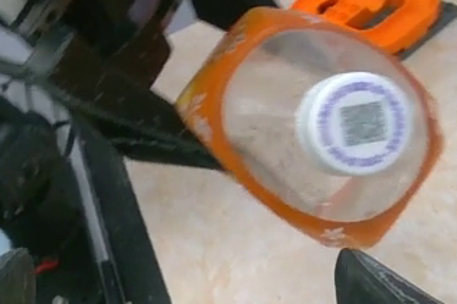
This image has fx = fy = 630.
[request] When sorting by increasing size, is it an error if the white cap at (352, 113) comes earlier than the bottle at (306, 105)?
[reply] no
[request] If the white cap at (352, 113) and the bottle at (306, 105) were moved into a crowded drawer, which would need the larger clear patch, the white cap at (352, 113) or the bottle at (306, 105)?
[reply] the bottle
